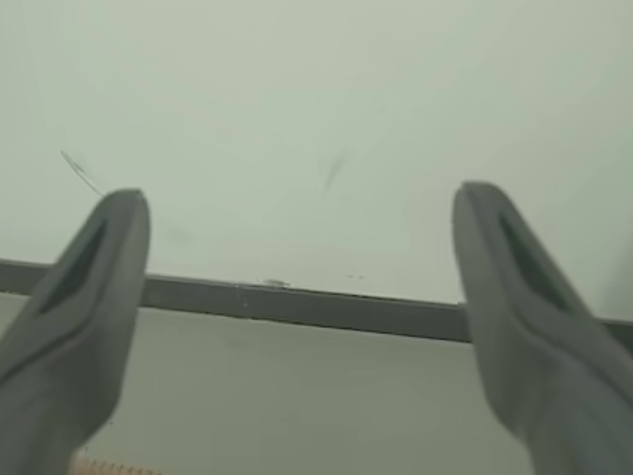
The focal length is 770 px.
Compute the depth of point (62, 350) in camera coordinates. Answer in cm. Roughly 7.9 cm
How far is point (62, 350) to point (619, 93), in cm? Roughly 53.8 cm
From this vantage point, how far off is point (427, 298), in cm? Roughly 70.5 cm
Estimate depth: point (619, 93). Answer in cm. Roughly 54.7 cm
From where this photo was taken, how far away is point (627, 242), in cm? Roughly 62.3 cm
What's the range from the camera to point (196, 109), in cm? Roughly 63.1 cm
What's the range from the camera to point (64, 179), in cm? Roughly 71.2 cm
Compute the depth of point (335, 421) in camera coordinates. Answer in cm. Roughly 67.1 cm
